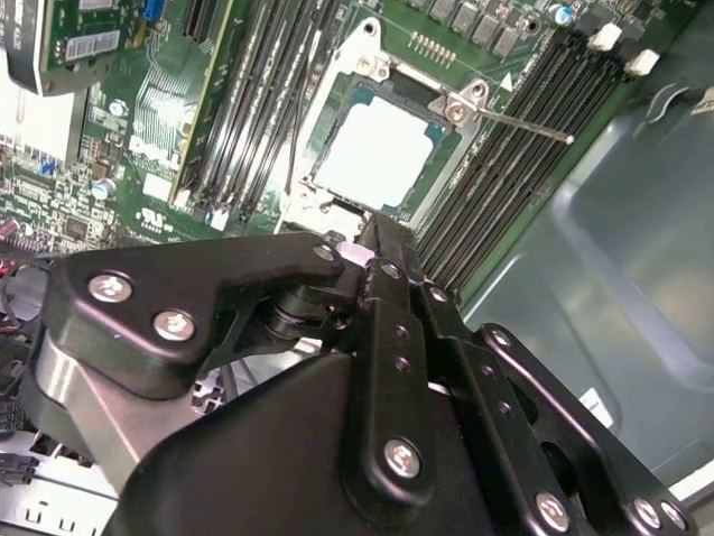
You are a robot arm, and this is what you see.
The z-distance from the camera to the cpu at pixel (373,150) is 21 centimeters.
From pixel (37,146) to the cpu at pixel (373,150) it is 17 centimeters.
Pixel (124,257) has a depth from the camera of 8 centimeters.
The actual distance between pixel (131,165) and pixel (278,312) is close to 17 centimeters.
